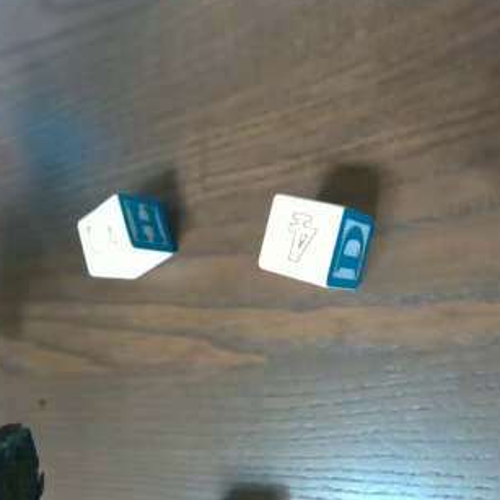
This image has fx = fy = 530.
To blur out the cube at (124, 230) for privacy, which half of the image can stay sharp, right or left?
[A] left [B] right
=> [B]
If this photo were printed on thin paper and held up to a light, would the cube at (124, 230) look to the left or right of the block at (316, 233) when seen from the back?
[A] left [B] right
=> [B]
